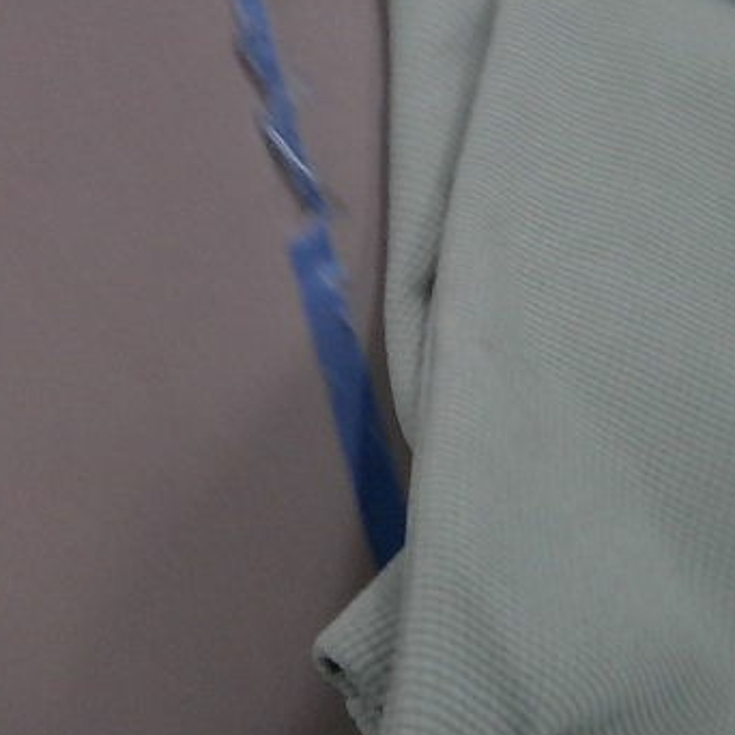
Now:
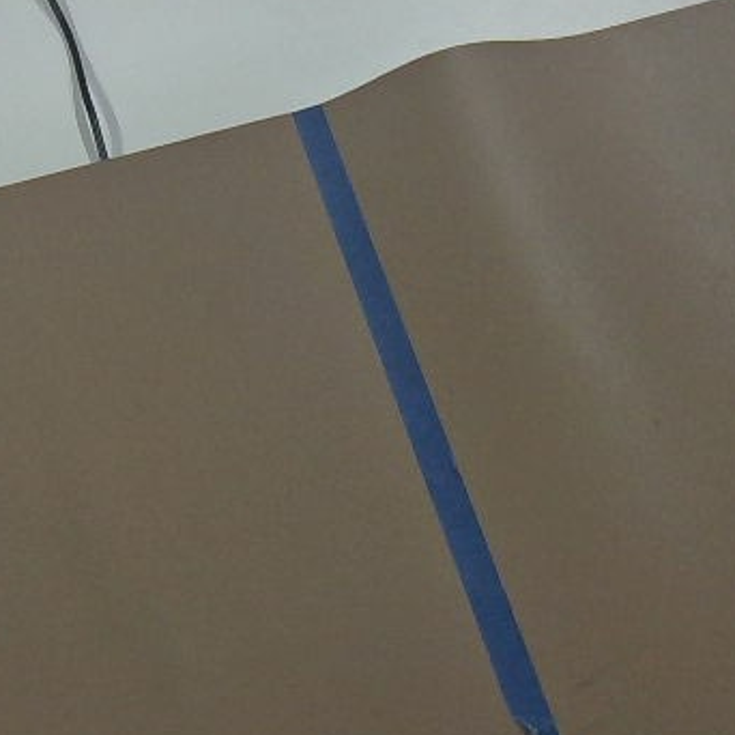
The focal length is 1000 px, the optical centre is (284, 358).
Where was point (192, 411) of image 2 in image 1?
out of view
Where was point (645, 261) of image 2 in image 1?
out of view
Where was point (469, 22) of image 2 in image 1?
out of view
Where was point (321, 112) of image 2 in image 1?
out of view
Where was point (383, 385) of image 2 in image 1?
out of view
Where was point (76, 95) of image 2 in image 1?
out of view
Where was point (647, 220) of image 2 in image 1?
out of view
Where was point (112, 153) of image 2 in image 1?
out of view
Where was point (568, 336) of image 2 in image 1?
out of view
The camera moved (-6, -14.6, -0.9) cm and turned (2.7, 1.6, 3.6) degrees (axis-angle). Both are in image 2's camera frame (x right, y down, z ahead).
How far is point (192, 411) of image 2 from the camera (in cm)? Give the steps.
Same point in image 1: out of view, so can't triangulate
Estimated depth: about 29.6 cm
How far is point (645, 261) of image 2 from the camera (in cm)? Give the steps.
Same point in image 1: out of view, so can't triangulate
Estimated depth: about 30.8 cm
